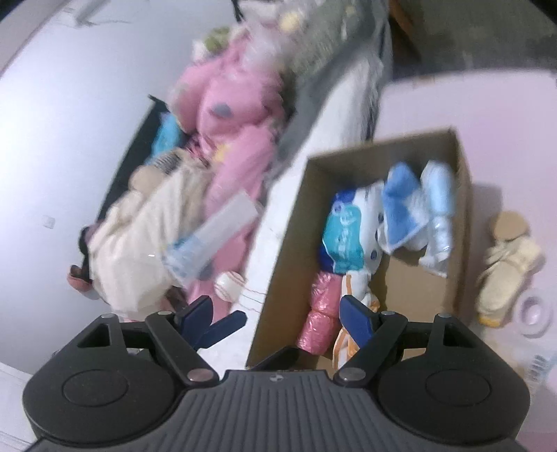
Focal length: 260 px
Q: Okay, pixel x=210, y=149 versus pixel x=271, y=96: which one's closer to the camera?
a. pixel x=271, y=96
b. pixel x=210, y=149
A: a.
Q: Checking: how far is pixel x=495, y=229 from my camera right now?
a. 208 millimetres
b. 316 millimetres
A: a.
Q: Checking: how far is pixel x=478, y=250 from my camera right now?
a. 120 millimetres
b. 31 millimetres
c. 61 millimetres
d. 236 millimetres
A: d.
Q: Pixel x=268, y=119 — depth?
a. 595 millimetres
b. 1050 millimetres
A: a.
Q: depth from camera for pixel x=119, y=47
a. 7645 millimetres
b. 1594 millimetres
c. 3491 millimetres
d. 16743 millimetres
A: b.
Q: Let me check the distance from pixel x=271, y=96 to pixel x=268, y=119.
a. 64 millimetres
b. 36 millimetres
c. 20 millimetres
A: a.
